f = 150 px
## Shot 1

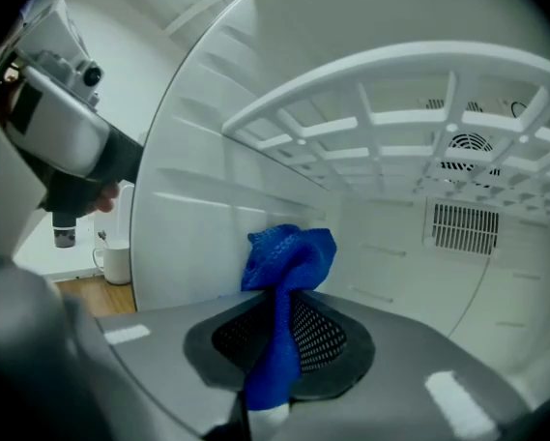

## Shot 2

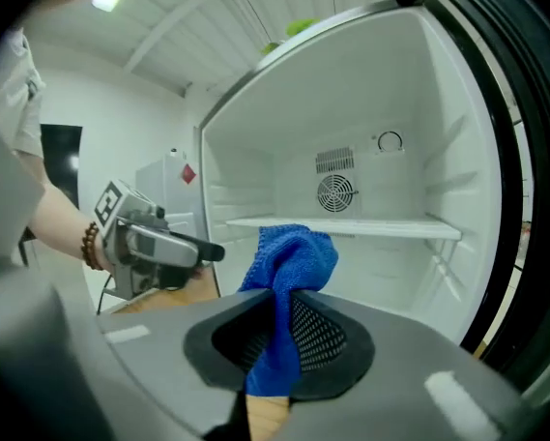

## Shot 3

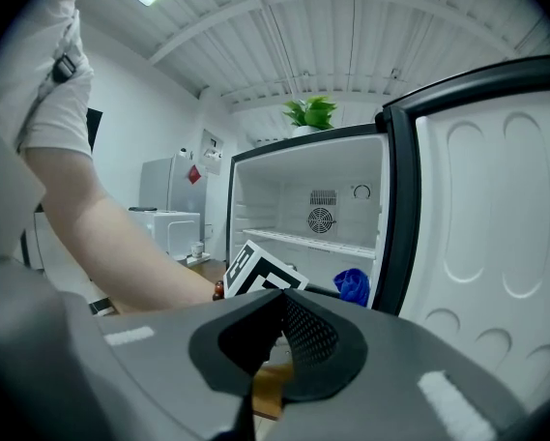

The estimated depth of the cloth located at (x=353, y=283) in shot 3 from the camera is 7.9 inches.
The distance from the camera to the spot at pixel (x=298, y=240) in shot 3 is 13.1 inches.
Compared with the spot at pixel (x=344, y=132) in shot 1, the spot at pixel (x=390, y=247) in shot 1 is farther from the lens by 3.4 inches.
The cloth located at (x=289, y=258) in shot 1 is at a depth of 4.1 inches.
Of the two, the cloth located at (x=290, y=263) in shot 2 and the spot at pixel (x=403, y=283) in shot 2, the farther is the spot at pixel (x=403, y=283) in shot 2.
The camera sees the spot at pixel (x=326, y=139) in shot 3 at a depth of 9.1 inches.
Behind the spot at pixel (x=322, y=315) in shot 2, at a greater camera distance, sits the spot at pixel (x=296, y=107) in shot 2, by 5.2 inches.
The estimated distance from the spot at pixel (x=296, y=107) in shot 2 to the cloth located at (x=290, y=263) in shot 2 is 9.3 inches.
